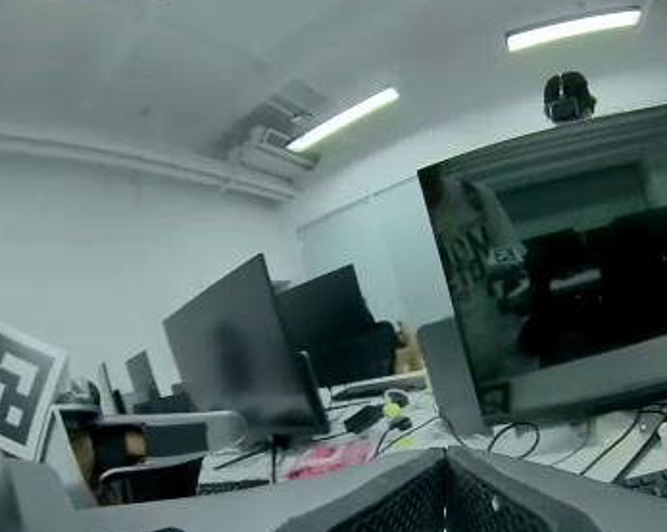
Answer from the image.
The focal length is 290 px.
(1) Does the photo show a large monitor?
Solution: yes
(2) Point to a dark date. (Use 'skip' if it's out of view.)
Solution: skip
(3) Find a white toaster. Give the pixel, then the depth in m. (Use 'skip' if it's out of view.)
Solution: skip
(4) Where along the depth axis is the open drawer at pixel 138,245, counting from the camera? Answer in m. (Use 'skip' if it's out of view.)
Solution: skip
